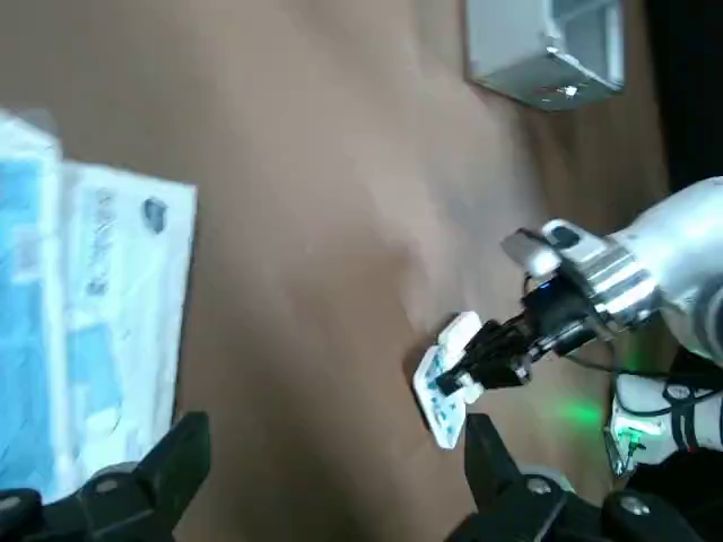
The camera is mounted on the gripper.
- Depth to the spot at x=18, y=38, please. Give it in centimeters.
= 28.1
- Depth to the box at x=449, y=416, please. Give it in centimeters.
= 54.2
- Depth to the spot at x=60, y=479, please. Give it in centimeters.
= 27.5
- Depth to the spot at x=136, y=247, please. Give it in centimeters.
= 31.5
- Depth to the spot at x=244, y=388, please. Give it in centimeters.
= 38.1
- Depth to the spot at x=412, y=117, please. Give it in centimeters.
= 53.1
